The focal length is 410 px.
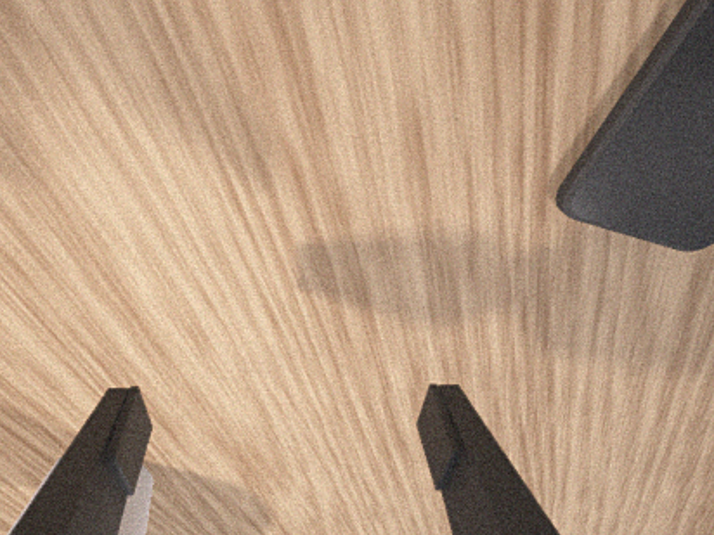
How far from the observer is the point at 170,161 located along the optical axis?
5.59 inches

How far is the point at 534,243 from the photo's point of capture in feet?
0.60

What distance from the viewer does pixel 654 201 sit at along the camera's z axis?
170 mm

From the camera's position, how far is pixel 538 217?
176 millimetres

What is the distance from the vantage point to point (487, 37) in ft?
0.46

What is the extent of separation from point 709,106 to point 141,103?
18.0 cm

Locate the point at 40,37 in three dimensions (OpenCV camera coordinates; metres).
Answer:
(-0.096, -0.068, 0.118)

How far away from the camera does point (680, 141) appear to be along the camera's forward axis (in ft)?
0.52

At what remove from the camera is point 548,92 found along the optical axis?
0.15 metres

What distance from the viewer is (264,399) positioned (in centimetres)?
21.1

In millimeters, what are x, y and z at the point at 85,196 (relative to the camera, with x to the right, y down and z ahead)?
(-102, -26, 143)

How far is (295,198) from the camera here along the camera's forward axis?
0.513 feet

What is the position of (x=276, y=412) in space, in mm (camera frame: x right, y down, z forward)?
(-47, 82, 218)
